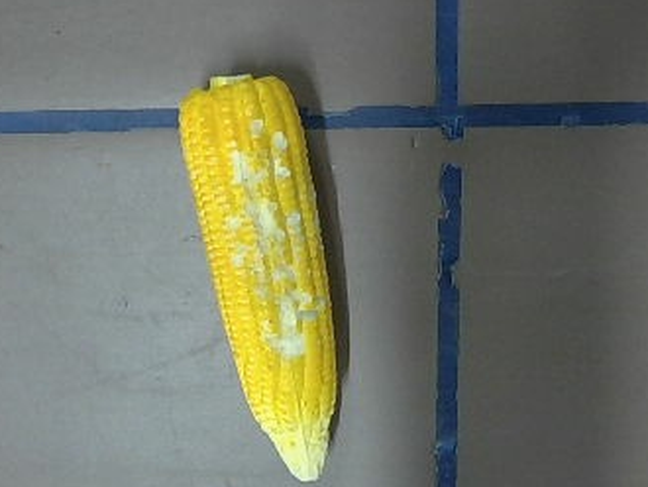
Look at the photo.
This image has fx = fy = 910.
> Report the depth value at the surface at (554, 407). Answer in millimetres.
431 millimetres
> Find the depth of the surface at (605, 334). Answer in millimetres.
422 millimetres
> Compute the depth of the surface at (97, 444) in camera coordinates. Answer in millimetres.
444 millimetres
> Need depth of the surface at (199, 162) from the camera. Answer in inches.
14.6 inches
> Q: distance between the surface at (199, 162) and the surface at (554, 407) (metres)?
0.203 metres
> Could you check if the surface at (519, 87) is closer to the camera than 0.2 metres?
No
